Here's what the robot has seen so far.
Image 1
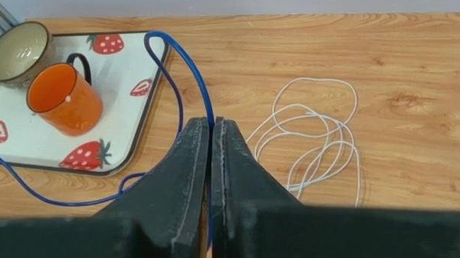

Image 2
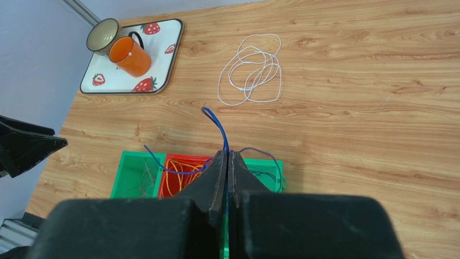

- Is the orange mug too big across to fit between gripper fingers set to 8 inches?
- No.
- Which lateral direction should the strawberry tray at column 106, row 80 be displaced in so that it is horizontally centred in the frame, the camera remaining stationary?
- Right.
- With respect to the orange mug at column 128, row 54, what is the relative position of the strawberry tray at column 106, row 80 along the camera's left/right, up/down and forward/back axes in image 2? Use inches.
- Left 5.1 inches, then down 1.6 inches, then forward 5.1 inches.
